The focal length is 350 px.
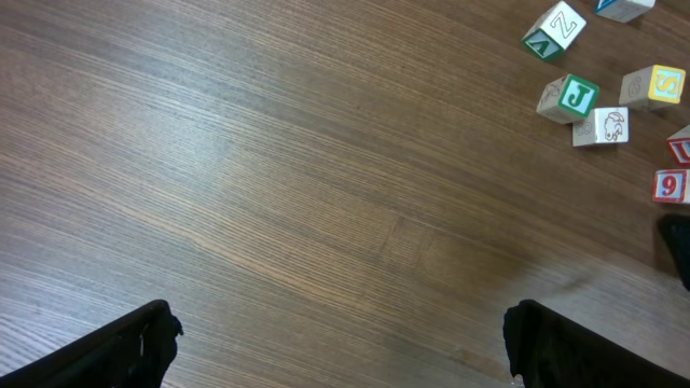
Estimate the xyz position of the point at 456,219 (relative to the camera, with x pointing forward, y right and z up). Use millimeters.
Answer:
(326, 103, -23)

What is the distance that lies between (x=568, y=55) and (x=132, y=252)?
442 millimetres

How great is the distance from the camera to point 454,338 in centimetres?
32.9

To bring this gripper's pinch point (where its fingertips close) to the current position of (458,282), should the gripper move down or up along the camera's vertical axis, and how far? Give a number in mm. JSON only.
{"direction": "down", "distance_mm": 49}

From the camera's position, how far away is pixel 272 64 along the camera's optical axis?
0.312 meters

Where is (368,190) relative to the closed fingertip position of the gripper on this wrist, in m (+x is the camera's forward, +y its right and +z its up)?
(0.225, 0.021, 0.038)

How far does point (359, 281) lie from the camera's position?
1.054 feet

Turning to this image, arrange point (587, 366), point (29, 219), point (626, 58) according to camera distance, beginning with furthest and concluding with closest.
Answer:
point (626, 58) → point (29, 219) → point (587, 366)

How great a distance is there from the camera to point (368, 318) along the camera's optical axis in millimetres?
323

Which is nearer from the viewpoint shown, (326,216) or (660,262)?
(326,216)

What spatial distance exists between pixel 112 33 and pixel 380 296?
33.3cm

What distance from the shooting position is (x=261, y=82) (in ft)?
1.022

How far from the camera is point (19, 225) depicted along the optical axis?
0.300m

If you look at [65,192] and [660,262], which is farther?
[660,262]

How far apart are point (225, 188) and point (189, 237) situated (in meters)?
0.055

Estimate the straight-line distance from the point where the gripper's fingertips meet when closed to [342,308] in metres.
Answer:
0.237

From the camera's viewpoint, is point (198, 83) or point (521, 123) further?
point (521, 123)

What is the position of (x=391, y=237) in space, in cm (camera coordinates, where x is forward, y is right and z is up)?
(32.2, 4.2, -3.9)

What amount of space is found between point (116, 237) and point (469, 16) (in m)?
0.377

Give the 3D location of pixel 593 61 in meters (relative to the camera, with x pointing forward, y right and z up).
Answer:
(0.332, 0.238, 0.128)

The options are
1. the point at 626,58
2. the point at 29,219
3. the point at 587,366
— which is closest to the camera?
the point at 587,366

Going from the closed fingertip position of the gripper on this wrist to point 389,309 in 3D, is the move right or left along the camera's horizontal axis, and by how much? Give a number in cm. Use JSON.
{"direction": "right", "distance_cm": 4.2}

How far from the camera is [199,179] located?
0.310 meters

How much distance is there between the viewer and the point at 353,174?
31.9 centimetres

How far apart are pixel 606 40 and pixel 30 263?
56.6 cm

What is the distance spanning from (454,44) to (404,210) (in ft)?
0.527

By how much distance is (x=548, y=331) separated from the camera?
0.266 feet
